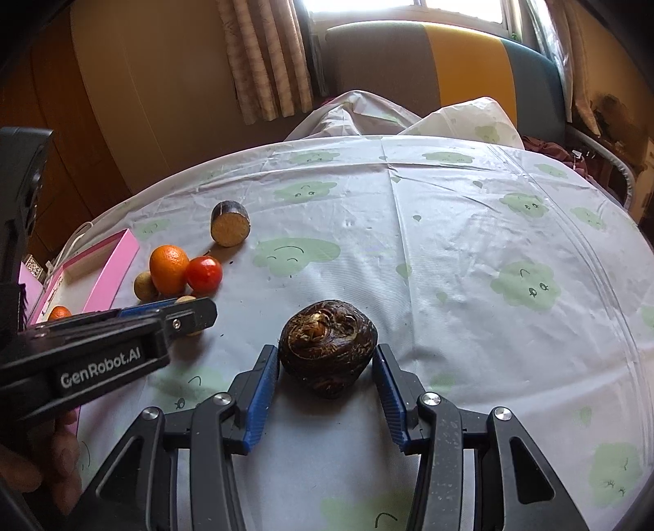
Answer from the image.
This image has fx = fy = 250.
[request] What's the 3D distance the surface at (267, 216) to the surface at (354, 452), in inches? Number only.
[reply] 8.3
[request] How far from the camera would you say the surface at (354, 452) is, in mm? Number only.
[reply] 92
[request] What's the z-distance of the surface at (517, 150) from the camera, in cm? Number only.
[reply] 28.1
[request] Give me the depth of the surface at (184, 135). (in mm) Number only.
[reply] 1037
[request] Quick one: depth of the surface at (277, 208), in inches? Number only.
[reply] 9.5
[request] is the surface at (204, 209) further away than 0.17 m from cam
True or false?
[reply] True.
